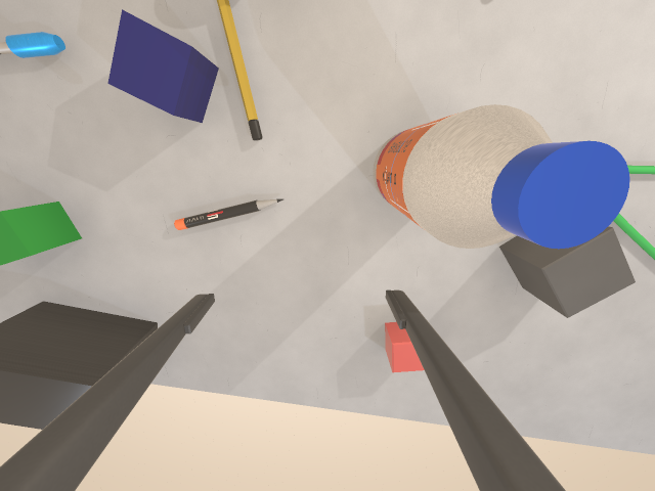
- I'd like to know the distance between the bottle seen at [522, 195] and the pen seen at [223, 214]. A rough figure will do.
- Somewhere around 20 cm.
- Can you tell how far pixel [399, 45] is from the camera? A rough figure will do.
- Estimated at 19 cm.
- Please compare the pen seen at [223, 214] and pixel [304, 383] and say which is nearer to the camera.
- The pen seen at [223, 214], it seems.
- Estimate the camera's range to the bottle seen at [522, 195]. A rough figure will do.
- It's 7 cm away.
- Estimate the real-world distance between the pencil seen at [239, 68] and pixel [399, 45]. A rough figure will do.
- approx 12 cm
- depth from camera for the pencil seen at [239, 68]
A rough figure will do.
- It's roughly 19 cm from the lens.
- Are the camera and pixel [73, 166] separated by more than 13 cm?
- Yes.
